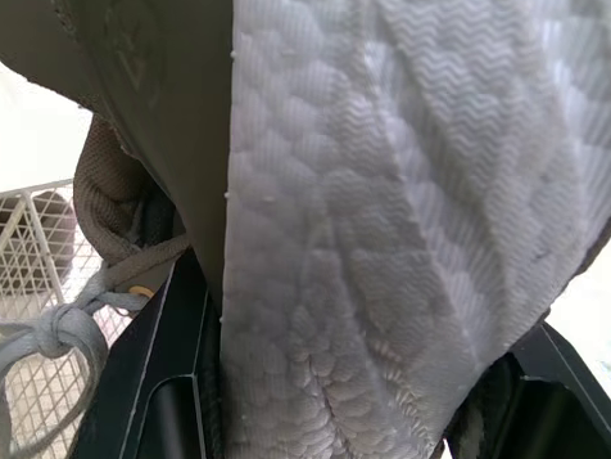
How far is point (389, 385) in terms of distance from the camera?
6.4cm

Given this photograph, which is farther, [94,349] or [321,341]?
[94,349]

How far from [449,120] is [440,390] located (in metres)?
0.04

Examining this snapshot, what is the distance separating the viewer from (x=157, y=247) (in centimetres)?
10.2

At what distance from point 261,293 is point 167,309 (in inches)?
0.66

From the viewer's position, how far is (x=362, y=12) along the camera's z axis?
6.5 cm

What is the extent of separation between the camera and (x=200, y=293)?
0.07 meters

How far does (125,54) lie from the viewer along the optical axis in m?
0.07

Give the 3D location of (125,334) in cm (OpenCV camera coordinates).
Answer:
(-2.4, 1.4, 6.6)

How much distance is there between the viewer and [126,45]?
0.07 m

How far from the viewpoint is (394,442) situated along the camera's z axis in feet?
0.23

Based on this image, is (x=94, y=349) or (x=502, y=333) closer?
(x=502, y=333)

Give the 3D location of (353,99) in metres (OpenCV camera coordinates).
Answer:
(0.006, -0.017, 0.065)

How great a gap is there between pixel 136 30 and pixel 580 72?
0.195 feet

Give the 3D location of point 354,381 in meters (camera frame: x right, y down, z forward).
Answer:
(0.006, 0.019, 0.064)

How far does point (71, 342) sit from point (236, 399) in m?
0.04

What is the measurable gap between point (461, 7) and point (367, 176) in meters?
0.03

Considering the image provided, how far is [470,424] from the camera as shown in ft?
0.23

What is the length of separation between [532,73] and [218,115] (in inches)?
1.60

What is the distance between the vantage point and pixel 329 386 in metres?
0.07

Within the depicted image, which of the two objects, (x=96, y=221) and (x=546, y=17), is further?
(x=96, y=221)
